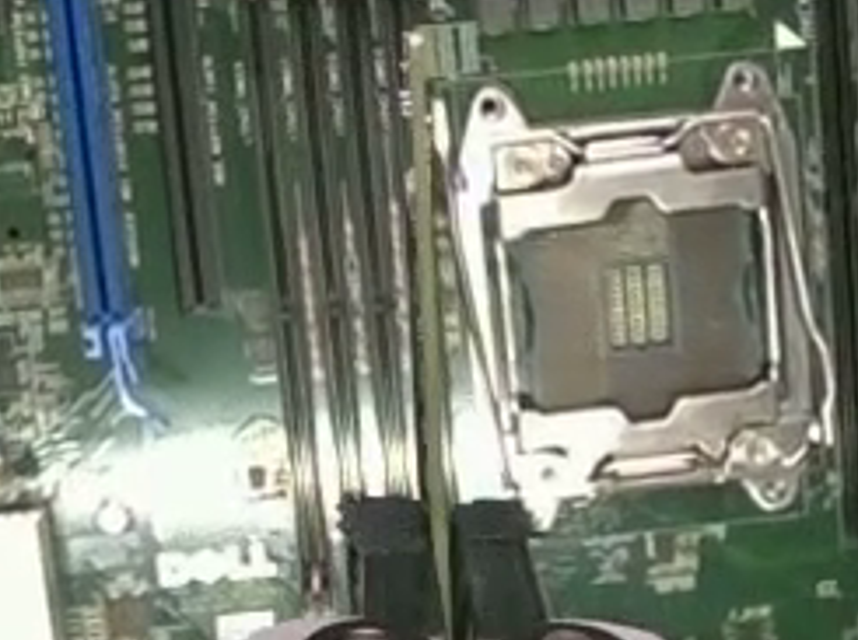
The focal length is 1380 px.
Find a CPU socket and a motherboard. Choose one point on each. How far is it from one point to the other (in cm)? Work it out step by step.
CPU socket: at (642, 309), depth ≈ 30.5 cm
Motherboard: at (26, 64), depth ≈ 29.7 cm
Difference in the image plane ≈ 14.5 cm
Depth difference = 30.5 - 29.7 = 0.8 cm
Distance = sqrt(difference in the image plane^2 + depth difference^2) = sqrt(14.5^2 + 0.8^2) = 14.5 cm
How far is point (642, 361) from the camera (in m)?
0.306
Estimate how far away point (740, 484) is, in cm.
31.1
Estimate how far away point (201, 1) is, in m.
0.297
